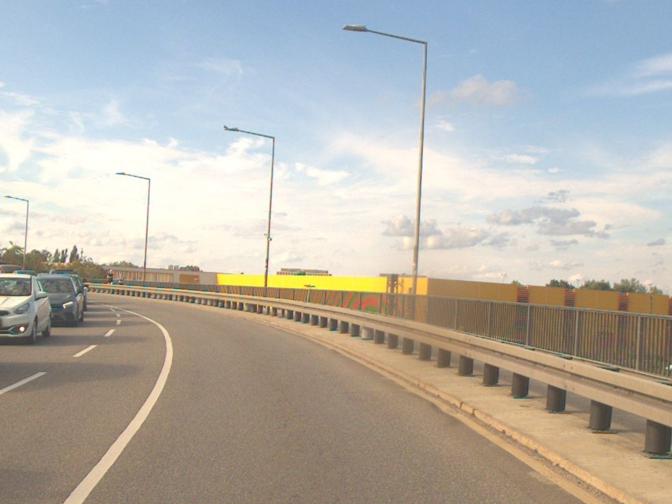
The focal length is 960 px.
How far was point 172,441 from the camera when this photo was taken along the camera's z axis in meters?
8.90

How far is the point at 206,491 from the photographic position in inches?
270

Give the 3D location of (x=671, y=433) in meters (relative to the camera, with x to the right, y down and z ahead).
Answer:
(2.83, 1.46, 8.17)

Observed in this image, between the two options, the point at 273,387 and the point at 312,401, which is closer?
the point at 312,401

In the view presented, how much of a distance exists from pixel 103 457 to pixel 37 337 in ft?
45.4

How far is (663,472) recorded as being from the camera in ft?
24.4

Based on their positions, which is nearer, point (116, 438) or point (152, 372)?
point (116, 438)

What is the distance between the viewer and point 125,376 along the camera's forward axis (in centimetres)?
1473

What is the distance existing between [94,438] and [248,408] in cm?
251

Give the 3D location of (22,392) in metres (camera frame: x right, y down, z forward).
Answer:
(-4.07, 1.74, 12.42)

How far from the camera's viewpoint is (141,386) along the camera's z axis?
1334 cm

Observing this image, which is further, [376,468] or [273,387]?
[273,387]

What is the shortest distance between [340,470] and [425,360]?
9525 mm

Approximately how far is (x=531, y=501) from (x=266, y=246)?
1710 inches

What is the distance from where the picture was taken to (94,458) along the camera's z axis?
26.3 feet

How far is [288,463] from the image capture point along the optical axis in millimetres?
7895

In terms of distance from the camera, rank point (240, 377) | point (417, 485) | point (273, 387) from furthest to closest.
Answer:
point (240, 377) > point (273, 387) > point (417, 485)

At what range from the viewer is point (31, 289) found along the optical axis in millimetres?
22709

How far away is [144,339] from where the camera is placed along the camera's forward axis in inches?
913

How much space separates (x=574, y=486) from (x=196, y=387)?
7.05 meters

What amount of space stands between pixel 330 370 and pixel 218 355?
11.3 feet

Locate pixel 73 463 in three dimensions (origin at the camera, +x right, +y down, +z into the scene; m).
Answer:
(-2.13, 1.63, 7.74)

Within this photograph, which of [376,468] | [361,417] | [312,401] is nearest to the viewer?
[376,468]
